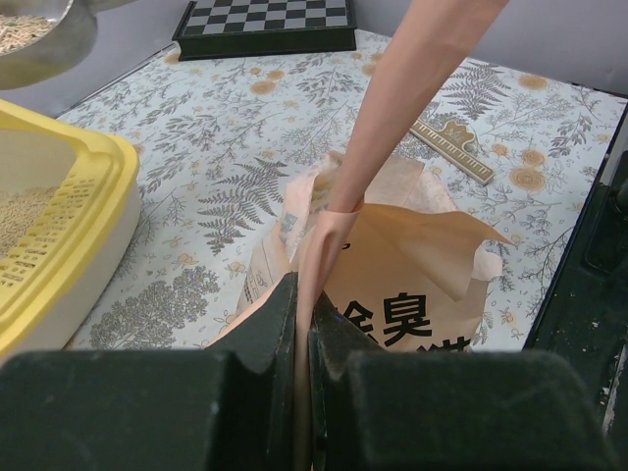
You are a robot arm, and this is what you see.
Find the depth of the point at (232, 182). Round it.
around 48 centimeters

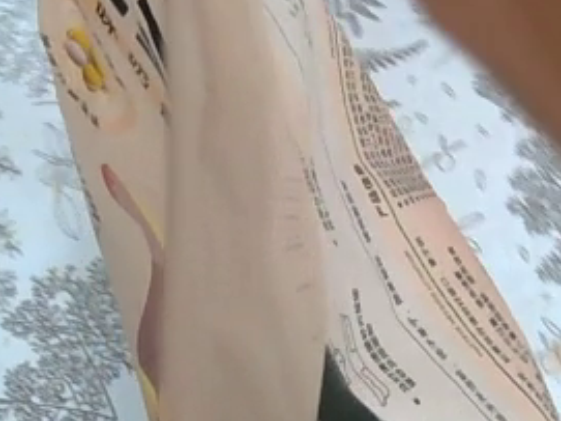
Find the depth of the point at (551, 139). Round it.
around 32 centimeters

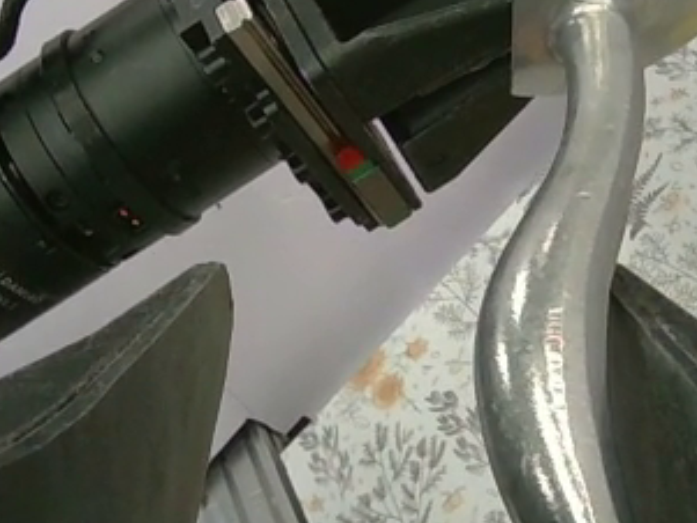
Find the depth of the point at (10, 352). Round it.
around 68 centimeters

